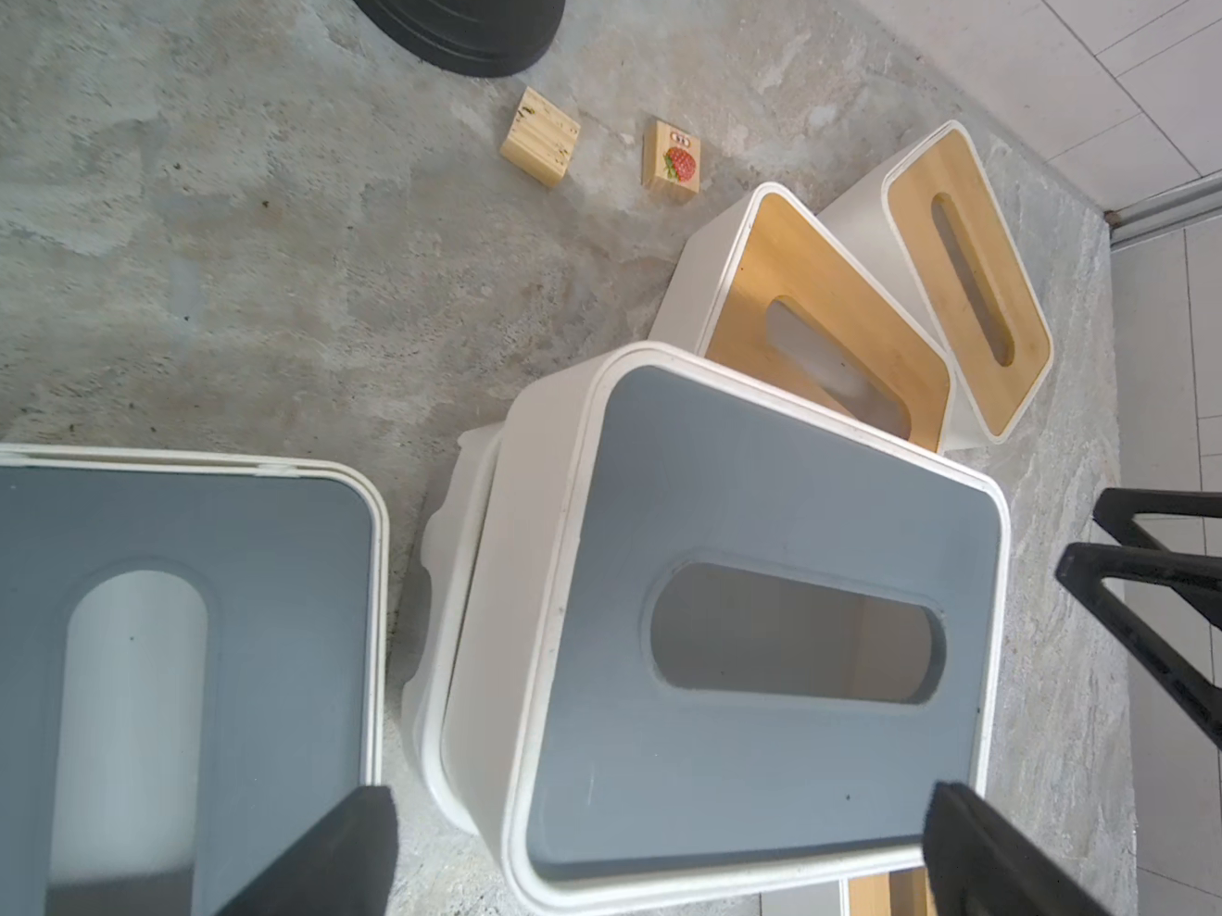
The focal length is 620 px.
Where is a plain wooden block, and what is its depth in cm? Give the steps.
Position in the image: (540, 139)
Opposite edges: (520, 168), (560, 110)
Size in the image = sqrt((560 - 520)^2 + (168 - 110)^2) = 70 px
Physical size: about 3.3 cm
Depth = focal length * physical size / size in the image = 620 * 3.3 / 70 = 29.2 cm
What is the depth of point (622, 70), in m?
0.34
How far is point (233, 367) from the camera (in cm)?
22.8
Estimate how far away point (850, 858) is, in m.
0.18
